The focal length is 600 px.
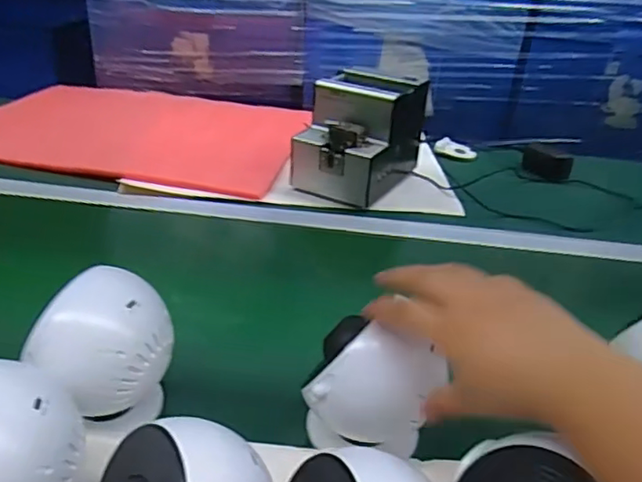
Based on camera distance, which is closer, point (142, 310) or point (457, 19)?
point (142, 310)

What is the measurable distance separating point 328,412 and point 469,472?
11.0 cm

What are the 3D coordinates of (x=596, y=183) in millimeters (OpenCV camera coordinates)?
(433, -91, 958)

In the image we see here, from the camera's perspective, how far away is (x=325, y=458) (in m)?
0.31

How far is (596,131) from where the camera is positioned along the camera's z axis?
3.955ft

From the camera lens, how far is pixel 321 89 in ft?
2.79

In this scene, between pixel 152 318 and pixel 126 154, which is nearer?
pixel 152 318

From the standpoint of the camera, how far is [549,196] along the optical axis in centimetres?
99.4

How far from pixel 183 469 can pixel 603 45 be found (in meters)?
1.13

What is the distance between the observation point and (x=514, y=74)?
3.739 feet

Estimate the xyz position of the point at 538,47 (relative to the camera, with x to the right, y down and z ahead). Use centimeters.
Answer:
(39.5, -35.2, 111.5)

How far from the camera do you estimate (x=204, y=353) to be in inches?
50.67

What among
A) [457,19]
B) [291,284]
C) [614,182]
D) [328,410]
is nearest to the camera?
[328,410]

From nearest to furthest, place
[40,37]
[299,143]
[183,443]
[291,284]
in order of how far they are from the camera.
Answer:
[183,443] → [299,143] → [291,284] → [40,37]

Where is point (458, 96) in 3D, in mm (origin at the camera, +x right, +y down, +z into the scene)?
(264, -275, 1165)

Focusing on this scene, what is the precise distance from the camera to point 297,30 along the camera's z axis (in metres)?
1.13

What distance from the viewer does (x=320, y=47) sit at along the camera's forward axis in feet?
3.76

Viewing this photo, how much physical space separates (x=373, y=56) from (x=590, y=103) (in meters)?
0.43

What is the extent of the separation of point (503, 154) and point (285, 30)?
0.46 m

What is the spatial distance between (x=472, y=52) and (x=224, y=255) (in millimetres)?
632

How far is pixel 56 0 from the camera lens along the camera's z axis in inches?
95.78

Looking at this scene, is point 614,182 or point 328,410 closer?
point 328,410

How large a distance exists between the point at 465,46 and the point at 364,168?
1.500ft
